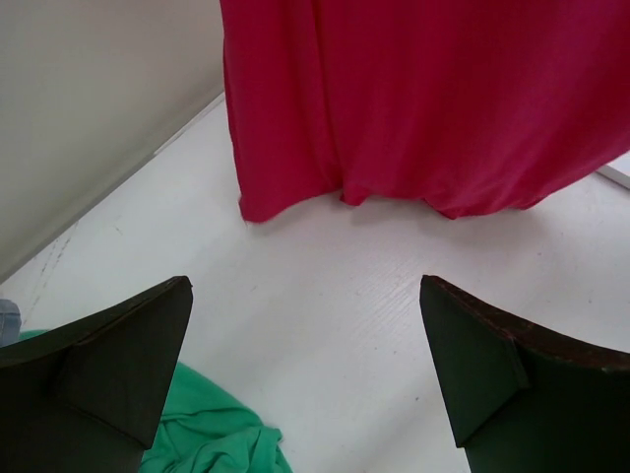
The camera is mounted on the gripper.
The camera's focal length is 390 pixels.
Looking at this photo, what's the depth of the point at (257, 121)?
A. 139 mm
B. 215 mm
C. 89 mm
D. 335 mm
D
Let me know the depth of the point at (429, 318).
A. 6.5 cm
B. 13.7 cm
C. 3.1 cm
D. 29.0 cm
B
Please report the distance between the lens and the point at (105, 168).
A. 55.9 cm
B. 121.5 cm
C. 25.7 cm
A
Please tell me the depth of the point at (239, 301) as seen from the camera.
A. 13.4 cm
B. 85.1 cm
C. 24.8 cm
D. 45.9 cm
D
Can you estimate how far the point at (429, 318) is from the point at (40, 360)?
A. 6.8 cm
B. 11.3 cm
B
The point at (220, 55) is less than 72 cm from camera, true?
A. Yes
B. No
A
